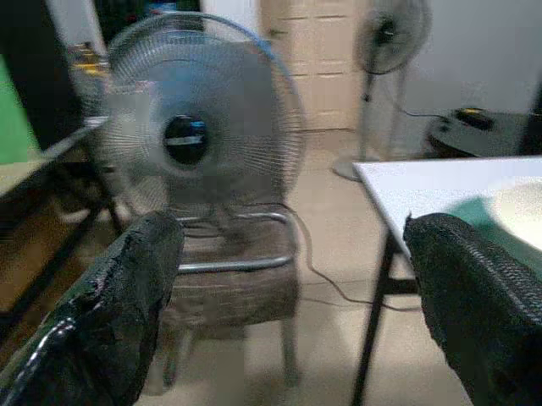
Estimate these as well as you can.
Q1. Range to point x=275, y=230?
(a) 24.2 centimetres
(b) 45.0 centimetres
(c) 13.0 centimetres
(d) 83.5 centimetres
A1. (d)

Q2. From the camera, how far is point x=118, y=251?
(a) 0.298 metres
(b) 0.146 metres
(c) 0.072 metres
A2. (c)

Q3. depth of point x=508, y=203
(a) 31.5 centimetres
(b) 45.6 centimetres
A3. (a)

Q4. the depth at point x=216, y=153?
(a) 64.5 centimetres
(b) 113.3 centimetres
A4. (a)

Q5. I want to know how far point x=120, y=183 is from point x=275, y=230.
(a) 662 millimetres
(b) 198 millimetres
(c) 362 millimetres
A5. (c)

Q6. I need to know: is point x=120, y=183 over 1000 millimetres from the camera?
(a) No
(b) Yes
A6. (a)

